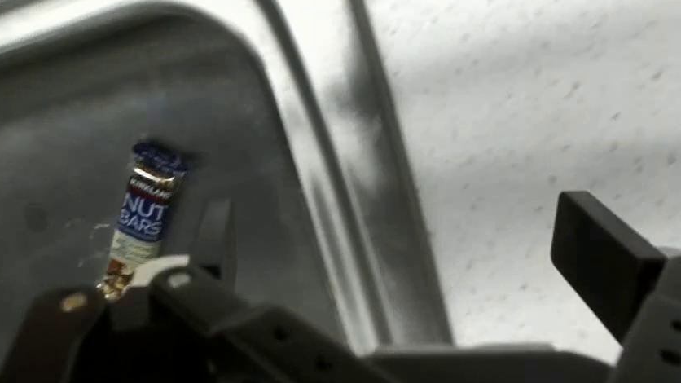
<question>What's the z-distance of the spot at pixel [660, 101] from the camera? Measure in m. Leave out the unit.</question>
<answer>0.259</answer>
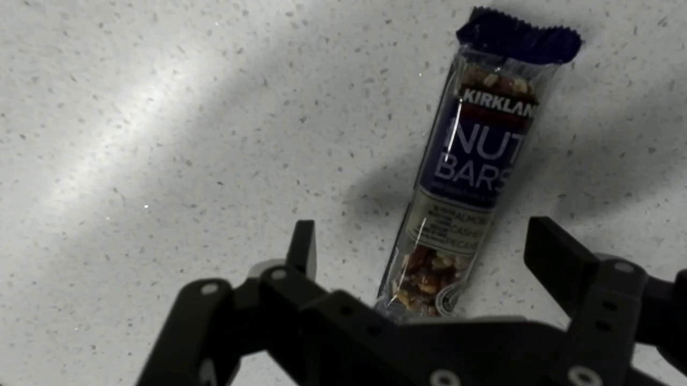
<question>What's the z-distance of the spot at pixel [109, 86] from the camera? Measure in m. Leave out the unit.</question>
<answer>0.172</answer>
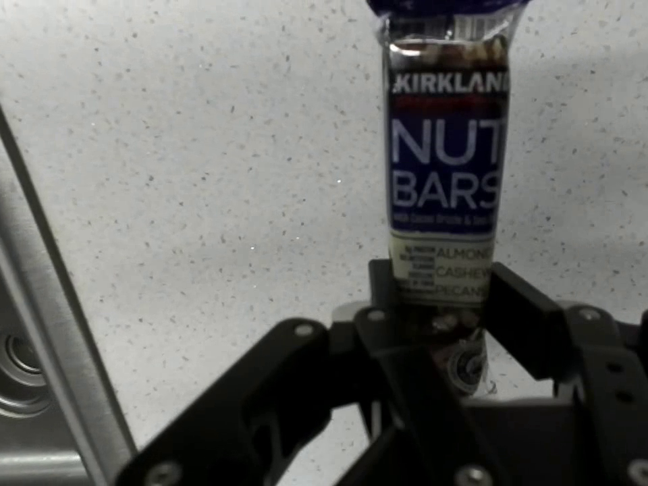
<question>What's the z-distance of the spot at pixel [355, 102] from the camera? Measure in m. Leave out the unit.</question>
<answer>0.253</answer>
